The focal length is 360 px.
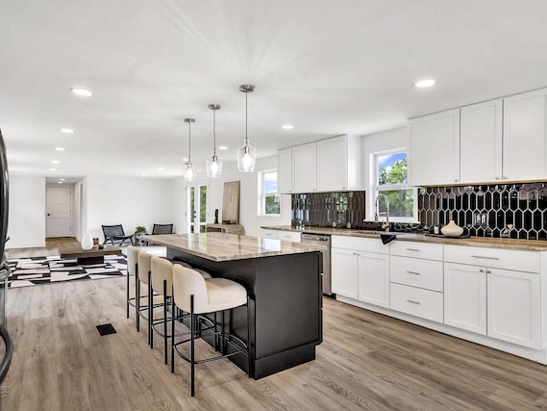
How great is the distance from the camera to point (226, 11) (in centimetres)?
186

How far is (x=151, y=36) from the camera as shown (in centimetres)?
214

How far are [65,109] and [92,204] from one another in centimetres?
865

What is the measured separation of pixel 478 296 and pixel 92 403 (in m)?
3.12

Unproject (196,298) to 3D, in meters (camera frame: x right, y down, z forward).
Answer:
(-0.52, 0.63, 2.44)

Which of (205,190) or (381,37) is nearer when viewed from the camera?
(381,37)

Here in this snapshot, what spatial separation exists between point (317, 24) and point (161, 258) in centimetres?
217

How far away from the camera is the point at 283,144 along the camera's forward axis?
570 cm

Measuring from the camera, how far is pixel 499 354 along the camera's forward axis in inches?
118

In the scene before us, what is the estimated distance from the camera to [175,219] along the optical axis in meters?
12.6

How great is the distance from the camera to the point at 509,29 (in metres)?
2.00

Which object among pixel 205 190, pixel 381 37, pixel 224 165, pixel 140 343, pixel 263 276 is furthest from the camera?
pixel 205 190

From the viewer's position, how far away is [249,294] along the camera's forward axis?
2.71 metres

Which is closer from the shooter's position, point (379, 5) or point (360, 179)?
point (379, 5)

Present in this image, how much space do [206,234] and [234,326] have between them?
173 centimetres

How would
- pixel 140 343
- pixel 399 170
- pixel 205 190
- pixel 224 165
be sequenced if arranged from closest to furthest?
pixel 140 343
pixel 399 170
pixel 224 165
pixel 205 190

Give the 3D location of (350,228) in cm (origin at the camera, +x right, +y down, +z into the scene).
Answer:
(111, 33, 517)

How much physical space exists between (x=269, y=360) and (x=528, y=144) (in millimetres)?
2829

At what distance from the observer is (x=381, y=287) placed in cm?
403

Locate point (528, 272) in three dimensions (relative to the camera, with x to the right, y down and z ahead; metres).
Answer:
(2.05, 0.54, 2.84)

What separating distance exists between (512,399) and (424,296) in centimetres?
133

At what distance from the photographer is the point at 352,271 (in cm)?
440

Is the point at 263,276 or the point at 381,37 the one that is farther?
the point at 263,276
